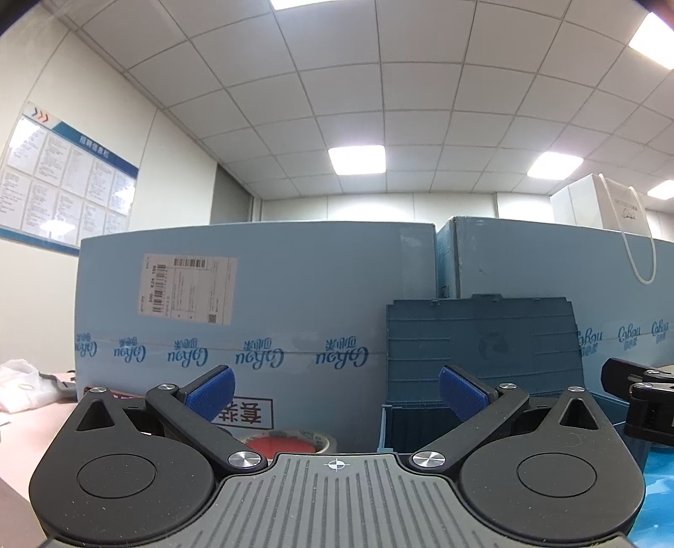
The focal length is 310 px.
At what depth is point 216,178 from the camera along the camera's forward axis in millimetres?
3165

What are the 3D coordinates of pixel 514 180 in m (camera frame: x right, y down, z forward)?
(2.189, -1.376, 3.286)

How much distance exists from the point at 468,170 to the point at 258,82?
2.471 meters

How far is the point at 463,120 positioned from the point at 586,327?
105.78 inches

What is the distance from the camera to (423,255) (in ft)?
1.020

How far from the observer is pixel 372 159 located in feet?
10.281

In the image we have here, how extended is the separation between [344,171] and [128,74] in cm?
255.7

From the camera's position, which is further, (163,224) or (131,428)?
(163,224)

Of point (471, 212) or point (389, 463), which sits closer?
point (389, 463)

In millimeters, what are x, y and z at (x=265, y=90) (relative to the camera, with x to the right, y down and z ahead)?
(-561, -1536, 2016)

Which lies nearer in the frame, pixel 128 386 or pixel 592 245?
pixel 592 245

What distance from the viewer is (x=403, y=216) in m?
3.940

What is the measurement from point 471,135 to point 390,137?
2.577 ft

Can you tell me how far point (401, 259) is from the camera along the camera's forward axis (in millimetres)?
312

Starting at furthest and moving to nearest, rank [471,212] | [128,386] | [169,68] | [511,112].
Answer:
[471,212]
[511,112]
[169,68]
[128,386]

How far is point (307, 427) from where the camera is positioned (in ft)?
0.979

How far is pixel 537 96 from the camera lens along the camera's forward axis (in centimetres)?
175.6

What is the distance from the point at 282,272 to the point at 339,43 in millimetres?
1990

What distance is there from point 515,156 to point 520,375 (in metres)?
3.390

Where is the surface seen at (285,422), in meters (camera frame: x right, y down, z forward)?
(-0.054, 0.134, 0.300)

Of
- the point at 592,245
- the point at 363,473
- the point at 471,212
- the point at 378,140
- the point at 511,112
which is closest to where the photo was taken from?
the point at 363,473

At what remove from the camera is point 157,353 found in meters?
0.308

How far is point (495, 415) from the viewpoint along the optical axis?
7.8 centimetres
